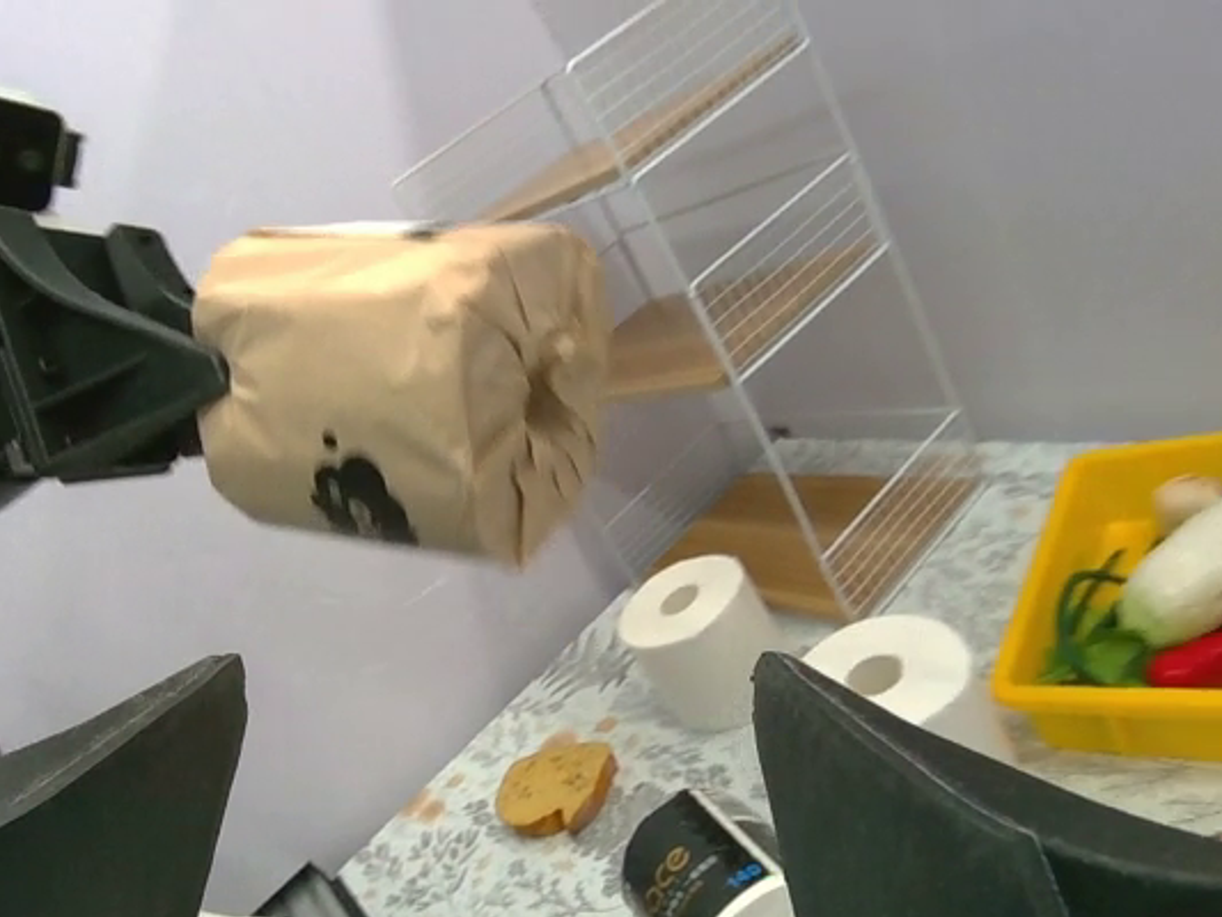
Which direction, right or left, would you tug the tan-wrapped paper towel roll located at 420,372 to get it nearer the middle of the image?
Right
If both were identical tools, which would look larger to this wrist camera, the tan-wrapped paper towel roll located at 420,372 or the white roll located at 695,624?
The tan-wrapped paper towel roll
If the tan-wrapped paper towel roll located at 420,372's image x-coordinate (increasing rightward) were mistakenly reported using the white roll located at 695,624's, would the value be too large or too small?
Too large
Flicking between left and right images of a stereo camera here, which would appear to jump less: the white roll located at 695,624 or the tan-wrapped paper towel roll located at 420,372?
The white roll
